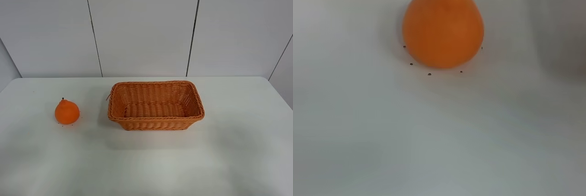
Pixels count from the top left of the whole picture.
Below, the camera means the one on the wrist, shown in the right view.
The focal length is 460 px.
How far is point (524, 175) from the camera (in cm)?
42.3
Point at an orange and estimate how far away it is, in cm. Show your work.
Position in the image: (444, 24)
Edges: (405, 44), (476, 6)
Size in the image = √((476 − 405)² + (44 − 6)²) = 81 px
Actual size ≈ 8.1 cm
Distance = focal length × actual size ÷ size in the image = 460 × 8.1 ÷ 81 = 46.0 cm
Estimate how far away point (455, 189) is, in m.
0.412
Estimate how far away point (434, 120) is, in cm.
45.1
